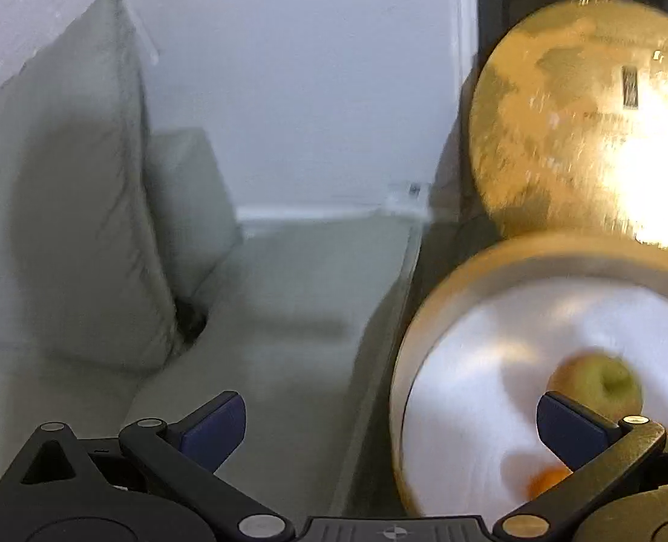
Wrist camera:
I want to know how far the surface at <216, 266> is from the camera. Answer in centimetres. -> 60.4 cm
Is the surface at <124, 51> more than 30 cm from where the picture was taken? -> yes
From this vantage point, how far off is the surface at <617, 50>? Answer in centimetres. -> 38.3 cm
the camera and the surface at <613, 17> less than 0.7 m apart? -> yes
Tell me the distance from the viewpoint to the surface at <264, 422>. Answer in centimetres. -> 39.5 cm
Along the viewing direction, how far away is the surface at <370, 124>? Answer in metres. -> 0.544 m
